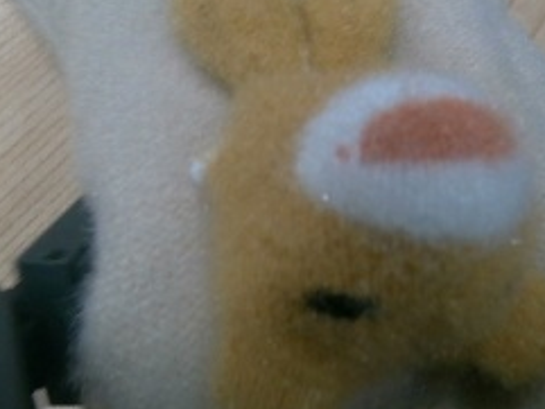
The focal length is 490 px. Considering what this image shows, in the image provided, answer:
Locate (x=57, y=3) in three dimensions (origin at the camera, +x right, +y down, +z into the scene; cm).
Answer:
(-4.5, -4.2, 10.5)

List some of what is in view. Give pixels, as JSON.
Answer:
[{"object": "plush toy", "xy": [322, 204]}]

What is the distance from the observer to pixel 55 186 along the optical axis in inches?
4.42

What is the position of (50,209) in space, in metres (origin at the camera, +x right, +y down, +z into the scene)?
(-0.049, 0.001, 0.111)

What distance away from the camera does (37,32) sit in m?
0.118

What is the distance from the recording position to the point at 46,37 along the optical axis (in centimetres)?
11.3

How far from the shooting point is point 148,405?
7.2cm

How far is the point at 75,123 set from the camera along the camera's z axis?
113 millimetres

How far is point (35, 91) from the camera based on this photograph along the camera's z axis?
11.9 centimetres

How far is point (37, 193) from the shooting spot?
112 mm

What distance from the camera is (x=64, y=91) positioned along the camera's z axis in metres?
0.118
